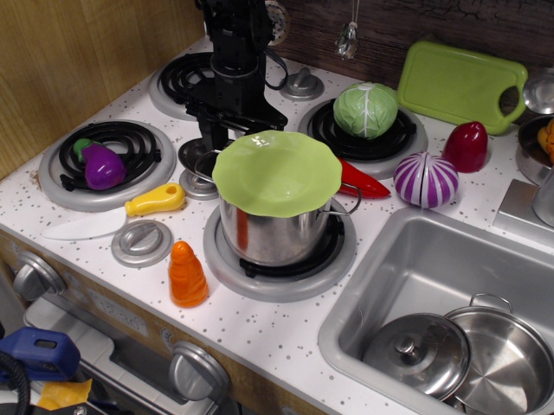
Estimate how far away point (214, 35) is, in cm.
41.5
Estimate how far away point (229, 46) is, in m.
0.417
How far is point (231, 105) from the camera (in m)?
0.464
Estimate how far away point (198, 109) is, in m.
0.497
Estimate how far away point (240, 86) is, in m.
0.443
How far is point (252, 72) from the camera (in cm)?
43.5
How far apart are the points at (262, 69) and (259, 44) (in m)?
0.050
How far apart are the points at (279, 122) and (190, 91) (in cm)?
9.1
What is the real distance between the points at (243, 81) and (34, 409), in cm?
28.7
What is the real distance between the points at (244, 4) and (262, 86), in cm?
11.5
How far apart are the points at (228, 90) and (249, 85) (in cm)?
1.9
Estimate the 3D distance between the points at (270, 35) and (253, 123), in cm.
8.4
